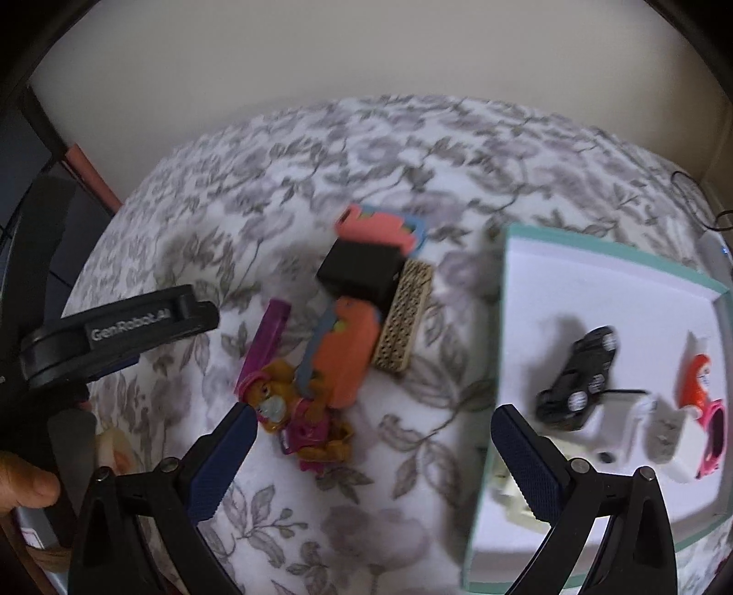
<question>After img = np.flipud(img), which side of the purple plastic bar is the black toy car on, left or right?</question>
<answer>Right</answer>
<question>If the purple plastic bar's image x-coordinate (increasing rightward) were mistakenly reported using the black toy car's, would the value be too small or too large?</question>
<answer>Too large</answer>
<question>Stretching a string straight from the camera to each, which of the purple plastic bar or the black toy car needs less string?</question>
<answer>The black toy car</answer>
